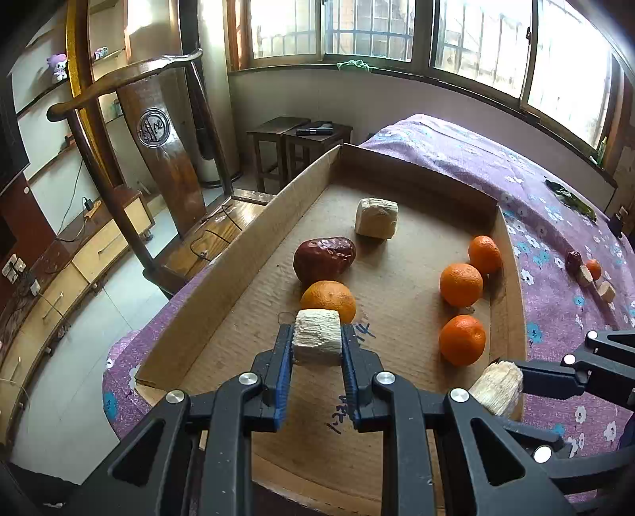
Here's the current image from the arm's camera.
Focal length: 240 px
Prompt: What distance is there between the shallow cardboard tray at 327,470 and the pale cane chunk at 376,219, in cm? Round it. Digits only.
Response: 18

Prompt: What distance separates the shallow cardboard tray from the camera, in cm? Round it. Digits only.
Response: 10

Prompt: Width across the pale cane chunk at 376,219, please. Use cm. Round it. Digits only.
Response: 3

